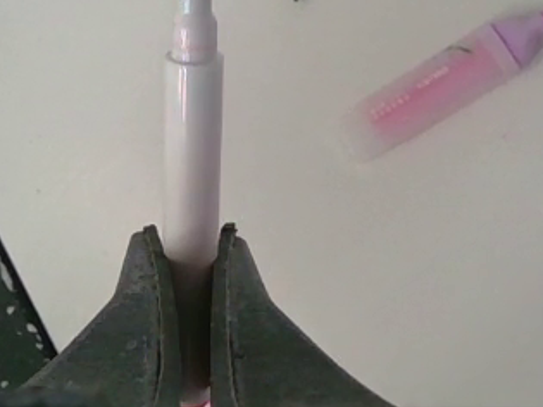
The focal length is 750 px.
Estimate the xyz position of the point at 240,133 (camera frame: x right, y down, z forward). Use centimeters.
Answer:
(-1.6, -3.4, 35.5)

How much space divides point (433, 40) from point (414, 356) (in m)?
0.133

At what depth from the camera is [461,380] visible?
0.979 feet

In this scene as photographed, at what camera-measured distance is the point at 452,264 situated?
12.08 inches

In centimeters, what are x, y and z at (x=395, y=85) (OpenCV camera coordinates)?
(5.3, -5.1, 32.6)

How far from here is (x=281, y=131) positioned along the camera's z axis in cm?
34.6

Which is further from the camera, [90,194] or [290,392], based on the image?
[90,194]

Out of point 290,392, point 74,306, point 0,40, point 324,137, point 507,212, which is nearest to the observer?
point 290,392

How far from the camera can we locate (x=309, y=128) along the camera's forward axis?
34.1 centimetres

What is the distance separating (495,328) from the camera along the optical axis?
0.973ft

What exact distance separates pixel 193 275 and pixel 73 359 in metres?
0.037

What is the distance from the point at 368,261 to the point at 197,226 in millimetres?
208

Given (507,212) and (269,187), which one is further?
(269,187)

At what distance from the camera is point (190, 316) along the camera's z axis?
101 millimetres

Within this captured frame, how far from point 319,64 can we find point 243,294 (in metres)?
0.248

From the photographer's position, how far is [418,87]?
1.035ft

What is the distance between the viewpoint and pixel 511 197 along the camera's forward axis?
302 mm

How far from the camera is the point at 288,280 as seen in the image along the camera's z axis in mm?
333

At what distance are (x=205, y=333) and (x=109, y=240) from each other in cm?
29.0

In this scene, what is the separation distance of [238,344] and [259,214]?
25.3 cm

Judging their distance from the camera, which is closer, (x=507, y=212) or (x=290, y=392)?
(x=290, y=392)

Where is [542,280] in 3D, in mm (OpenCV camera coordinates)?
(101, 29, 292)

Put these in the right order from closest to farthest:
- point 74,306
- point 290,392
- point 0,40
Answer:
point 290,392
point 74,306
point 0,40
